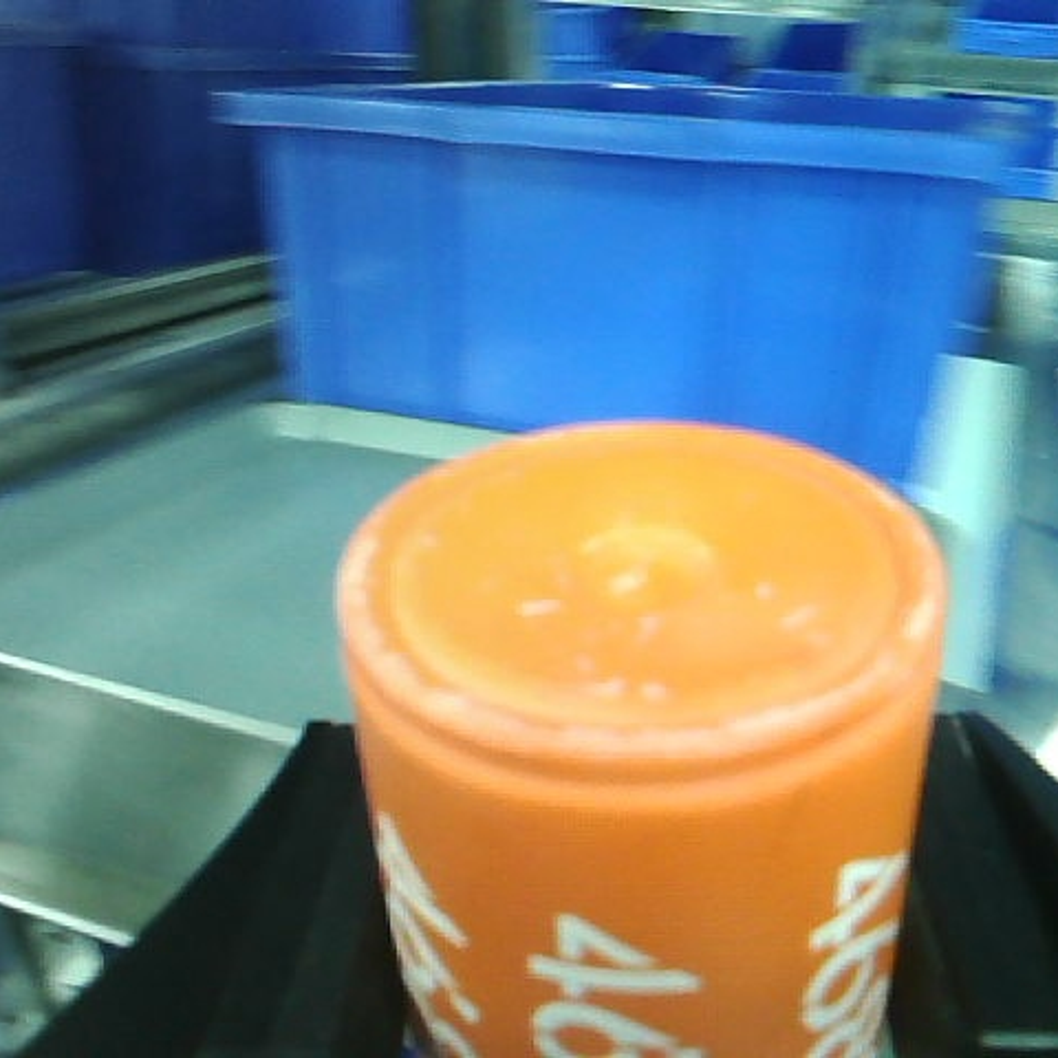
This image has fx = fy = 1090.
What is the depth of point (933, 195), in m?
0.436
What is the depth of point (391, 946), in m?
0.088
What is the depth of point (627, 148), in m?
0.459
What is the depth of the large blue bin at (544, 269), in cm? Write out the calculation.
Real size ≈ 32.2 cm
Opposite edges: (286, 256), (971, 291)
Size in pixels = √((971 − 286)² + (291 − 256)²) = 686 px
Distance from the camera = focal length × real size / size in pixels = 1090 × 32.2 / 686 = 51.2 cm
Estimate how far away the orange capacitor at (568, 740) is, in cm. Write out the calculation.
Real size ≈ 4.1 cm
Opposite edges: (360, 740), (926, 740)
Size in pixels = 926 − 360 = 566 px
Distance from the camera = focal length × real size / size in pixels = 1090 × 4.1 / 566 = 7.9 cm
